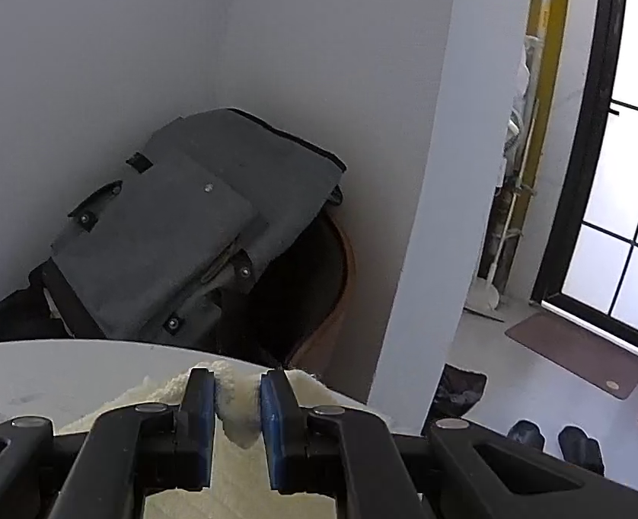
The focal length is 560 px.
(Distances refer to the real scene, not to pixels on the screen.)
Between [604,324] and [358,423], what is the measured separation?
8.351 ft

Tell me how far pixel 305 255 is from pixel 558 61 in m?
1.921

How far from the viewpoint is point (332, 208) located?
2.929ft

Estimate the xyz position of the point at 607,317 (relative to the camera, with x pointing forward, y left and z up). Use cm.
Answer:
(227.5, -129.4, -25.6)

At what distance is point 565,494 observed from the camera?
0.067 m

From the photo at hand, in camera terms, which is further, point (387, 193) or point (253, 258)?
point (387, 193)

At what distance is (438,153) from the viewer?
0.788 m

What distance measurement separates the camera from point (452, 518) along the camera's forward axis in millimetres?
74

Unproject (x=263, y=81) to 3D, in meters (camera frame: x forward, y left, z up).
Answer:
(0.969, 0.095, 0.317)

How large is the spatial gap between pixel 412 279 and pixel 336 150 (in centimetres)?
23.2

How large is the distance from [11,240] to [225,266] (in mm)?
416

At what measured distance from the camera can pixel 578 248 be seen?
2.340 m

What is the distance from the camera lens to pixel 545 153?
229.8cm

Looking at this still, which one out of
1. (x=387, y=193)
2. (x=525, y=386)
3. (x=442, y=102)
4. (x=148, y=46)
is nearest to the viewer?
(x=442, y=102)

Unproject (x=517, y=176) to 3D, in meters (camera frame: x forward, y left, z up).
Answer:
(2.315, -0.860, 0.349)

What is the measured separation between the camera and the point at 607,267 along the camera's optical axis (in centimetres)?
225.2

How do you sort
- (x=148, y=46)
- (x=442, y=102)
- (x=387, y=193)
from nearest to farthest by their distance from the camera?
(x=442, y=102)
(x=387, y=193)
(x=148, y=46)

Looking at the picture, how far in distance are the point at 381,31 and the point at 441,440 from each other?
781 mm

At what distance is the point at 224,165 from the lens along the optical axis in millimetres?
821

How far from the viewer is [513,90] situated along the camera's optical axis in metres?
0.900

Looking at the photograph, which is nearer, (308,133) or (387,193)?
(387,193)

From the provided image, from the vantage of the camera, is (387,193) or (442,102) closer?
(442,102)

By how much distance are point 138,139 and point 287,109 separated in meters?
0.275
